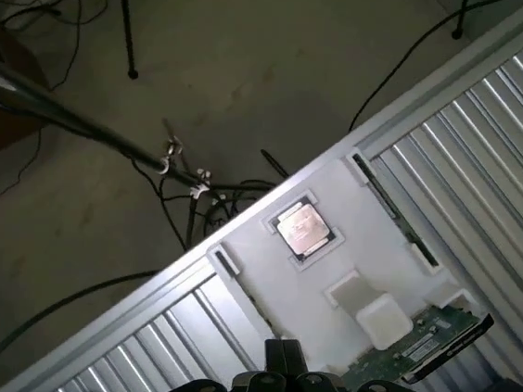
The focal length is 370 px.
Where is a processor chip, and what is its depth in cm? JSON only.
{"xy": [303, 231], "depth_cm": 36.7}
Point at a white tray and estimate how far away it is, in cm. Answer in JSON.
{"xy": [266, 265], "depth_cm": 38.0}
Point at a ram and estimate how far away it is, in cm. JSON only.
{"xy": [396, 210], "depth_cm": 35.7}
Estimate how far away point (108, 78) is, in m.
1.315
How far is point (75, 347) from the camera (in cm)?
39.3
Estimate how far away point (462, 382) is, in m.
0.374
